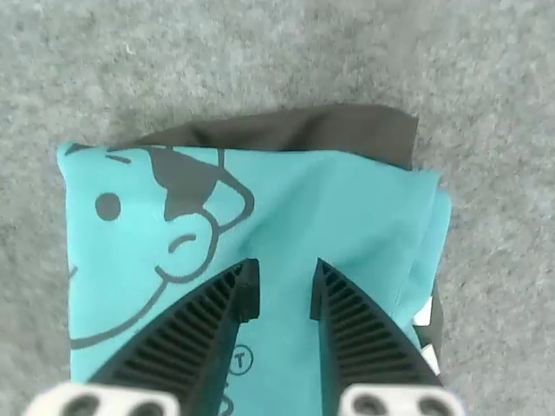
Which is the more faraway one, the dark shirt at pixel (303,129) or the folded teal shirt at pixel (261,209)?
I think the dark shirt.

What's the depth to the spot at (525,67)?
I'd say 20.7 centimetres.

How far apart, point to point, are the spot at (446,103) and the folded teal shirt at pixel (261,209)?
Looks like 12.0 centimetres.

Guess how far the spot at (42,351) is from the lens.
Roughly 17.6 centimetres from the viewpoint.

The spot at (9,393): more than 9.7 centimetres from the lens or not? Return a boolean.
True

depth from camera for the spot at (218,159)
I'd say 14.8 centimetres.

